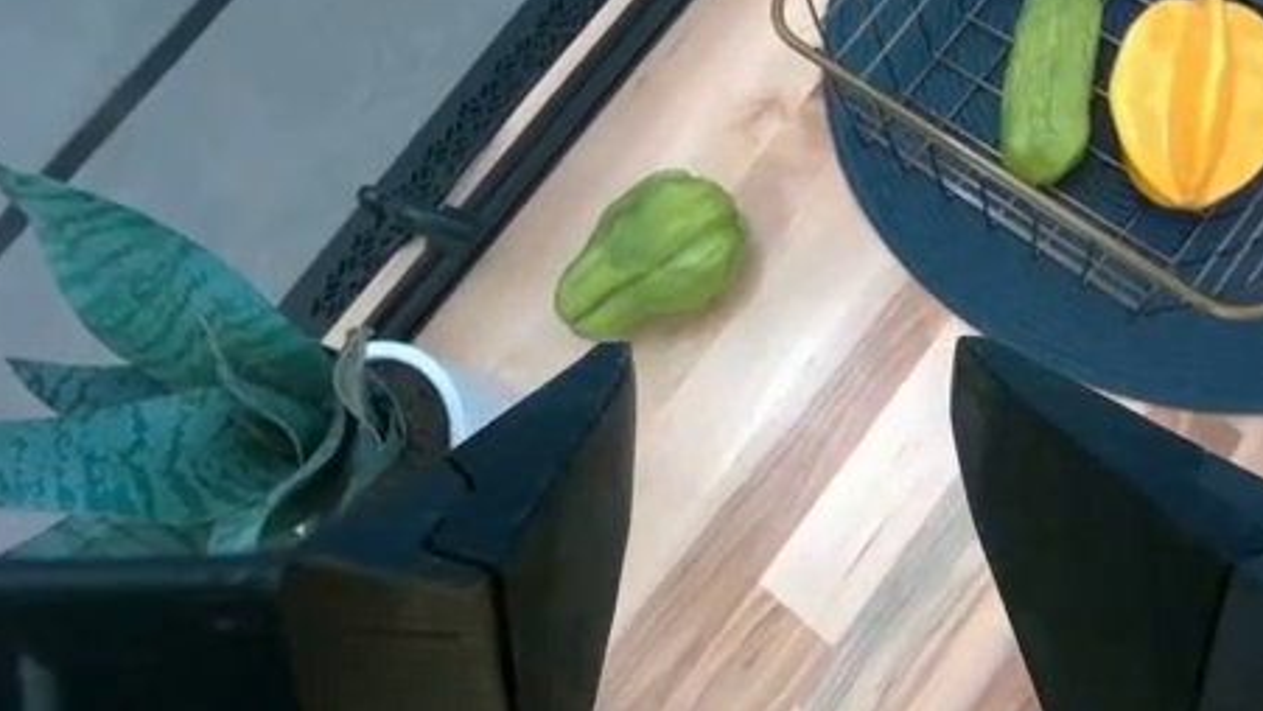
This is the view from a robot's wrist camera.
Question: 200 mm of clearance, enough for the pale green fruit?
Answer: Yes

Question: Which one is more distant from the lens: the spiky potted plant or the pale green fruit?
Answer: The pale green fruit is further away.

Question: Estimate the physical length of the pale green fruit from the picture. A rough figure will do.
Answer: around 101 mm

